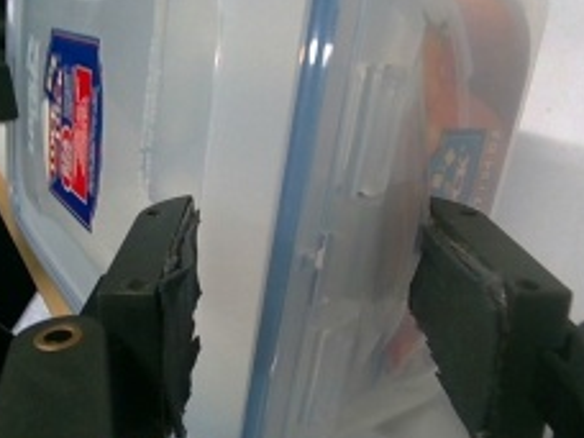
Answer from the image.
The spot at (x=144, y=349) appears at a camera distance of 7.2 cm.
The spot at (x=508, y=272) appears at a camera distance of 7.9 cm.
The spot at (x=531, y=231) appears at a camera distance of 15.5 cm.
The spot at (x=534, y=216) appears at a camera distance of 15.6 cm.
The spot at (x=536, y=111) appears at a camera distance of 16.7 cm.
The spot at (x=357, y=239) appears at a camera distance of 9.4 cm.
